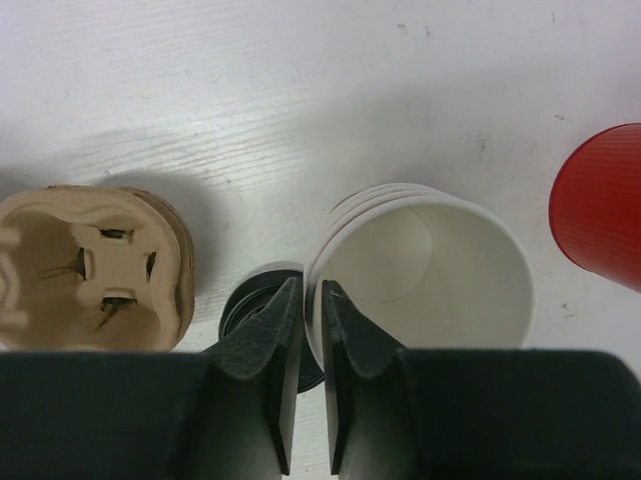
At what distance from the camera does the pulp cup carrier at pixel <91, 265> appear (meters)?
0.246 m.
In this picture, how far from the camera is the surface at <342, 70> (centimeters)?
24.8 cm.
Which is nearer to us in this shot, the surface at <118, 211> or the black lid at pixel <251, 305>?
The surface at <118, 211>.
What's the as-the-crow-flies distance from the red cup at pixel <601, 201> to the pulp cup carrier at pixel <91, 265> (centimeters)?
31.0 cm.
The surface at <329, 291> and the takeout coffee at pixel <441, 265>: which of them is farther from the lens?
The takeout coffee at pixel <441, 265>.
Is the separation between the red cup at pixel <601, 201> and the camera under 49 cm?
Yes.
